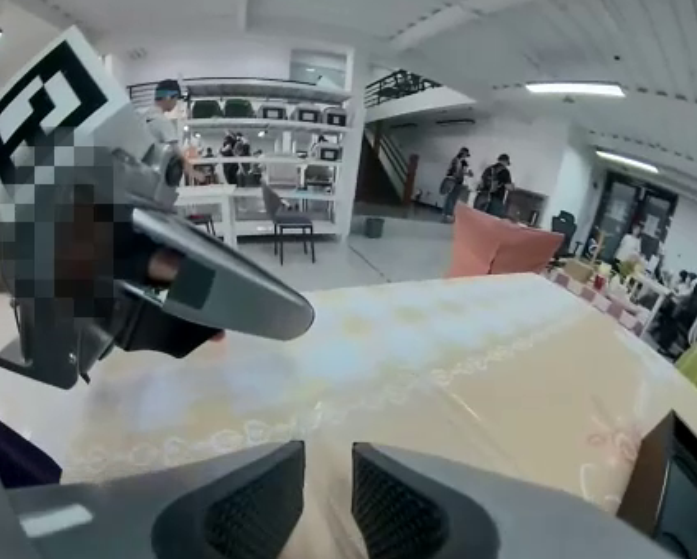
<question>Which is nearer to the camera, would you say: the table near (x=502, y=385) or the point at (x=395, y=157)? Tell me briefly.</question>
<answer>Going with the table near (x=502, y=385).</answer>
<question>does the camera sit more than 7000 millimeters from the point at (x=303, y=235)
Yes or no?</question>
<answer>no</answer>
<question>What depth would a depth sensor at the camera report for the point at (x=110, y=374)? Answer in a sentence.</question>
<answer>I'd say 136 millimeters.</answer>
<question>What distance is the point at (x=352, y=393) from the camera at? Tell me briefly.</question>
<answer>164 millimeters, roughly.</answer>
